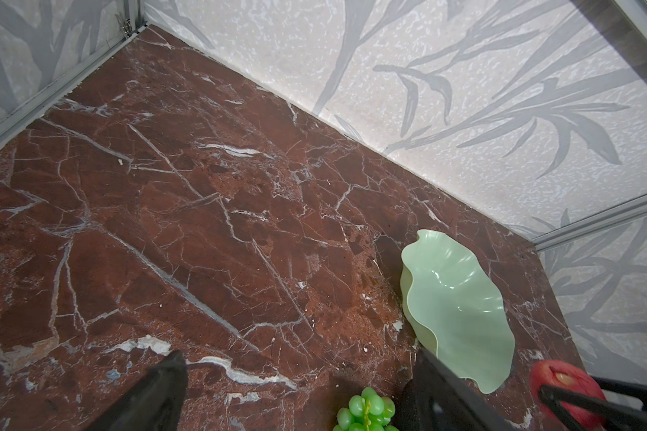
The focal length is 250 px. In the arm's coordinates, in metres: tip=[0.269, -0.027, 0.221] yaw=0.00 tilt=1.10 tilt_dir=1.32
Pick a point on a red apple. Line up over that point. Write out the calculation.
Red apple: at (557, 373)
Going straight down, the gripper lands at: (205, 385)
Offset right in the image ~ 0.330 m
Offset up in the image ~ 0.006 m
Image right, in the arm's axes = (cos(yaw), sin(yaw)) = (cos(0.00), sin(0.00)) = (1.000, 0.000)
Image up, in the arm's axes = (-sin(yaw), cos(yaw)) = (0.000, 1.000)
Move = offset right * image right + offset up * image up = 0.330 * (1.000, 0.000) + 0.006 * (0.000, 1.000) = (0.330, 0.006) m
Goal = tip + move = (0.269, -0.027) + (0.330, 0.006) = (0.599, -0.021) m
Distance to move = sqrt(0.330**2 + 0.006**2) = 0.330 m
Lined up before moving (within 0.02 m)? 0.330 >= 0.02, so no
